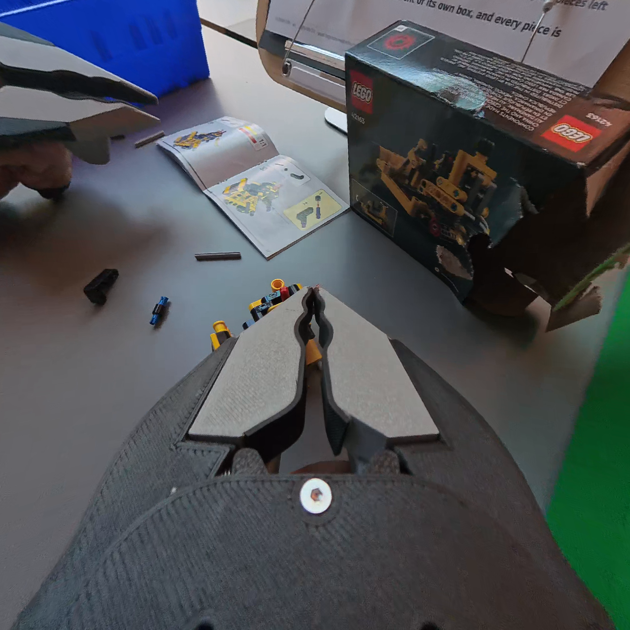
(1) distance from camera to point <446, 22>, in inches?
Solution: ~7.4 inches
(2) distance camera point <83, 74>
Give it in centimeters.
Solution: ~20.0 centimeters
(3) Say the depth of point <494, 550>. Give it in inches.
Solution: ~1.7 inches
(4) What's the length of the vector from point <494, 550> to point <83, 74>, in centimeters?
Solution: ~33.9 centimeters
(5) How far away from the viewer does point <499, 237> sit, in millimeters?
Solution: ~136 millimeters
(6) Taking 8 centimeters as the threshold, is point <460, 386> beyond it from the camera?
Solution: Yes
